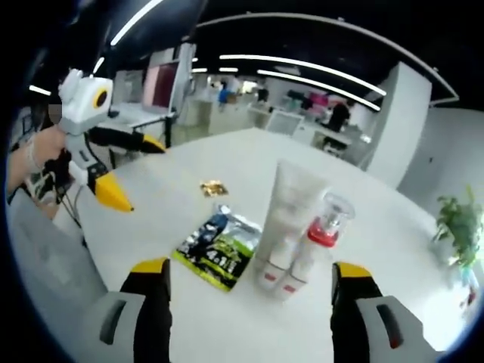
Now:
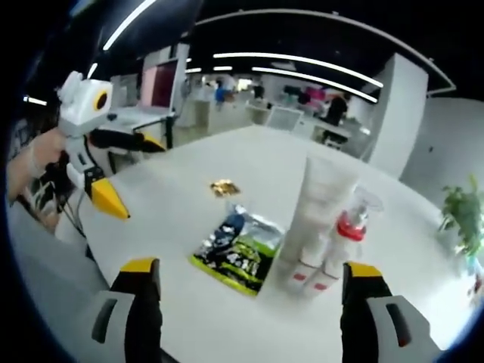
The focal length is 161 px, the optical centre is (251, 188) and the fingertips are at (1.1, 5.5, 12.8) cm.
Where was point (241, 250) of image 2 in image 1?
[221, 247]
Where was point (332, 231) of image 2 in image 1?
[302, 236]
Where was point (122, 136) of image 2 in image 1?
[122, 135]
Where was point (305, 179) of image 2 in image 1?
[276, 184]
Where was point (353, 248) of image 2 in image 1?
[321, 253]
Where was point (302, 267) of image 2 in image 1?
[271, 268]
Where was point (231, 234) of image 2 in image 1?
[214, 232]
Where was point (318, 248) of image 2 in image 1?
[284, 251]
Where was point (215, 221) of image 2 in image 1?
[200, 220]
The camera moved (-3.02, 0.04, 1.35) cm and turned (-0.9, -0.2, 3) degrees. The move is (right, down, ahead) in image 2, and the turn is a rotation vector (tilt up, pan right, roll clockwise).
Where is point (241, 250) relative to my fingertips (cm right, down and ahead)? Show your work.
Match in image 1: (221, 247)
Lens distortion: too large to triangulate
Depth: about 25.8 cm
Right of the camera: about -1.6 cm
Down from the camera: about 10.4 cm
Offset = (right, down, depth) - fingertips = (-1.6, 10.4, 25.8) - (1.1, 5.5, 12.8) = (-2.7, 4.9, 13.0) cm
Between the fingers? no
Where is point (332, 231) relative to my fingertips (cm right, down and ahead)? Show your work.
Match in image 1: (302, 236)
Lens distortion: too large to triangulate
Depth: about 15.9 cm
Right of the camera: about 9.0 cm
Down from the camera: about 4.8 cm
Offset = (right, down, depth) - fingertips = (9.0, 4.8, 15.9) - (1.1, 5.5, 12.8) = (7.9, -0.7, 3.1) cm
Between the fingers? no
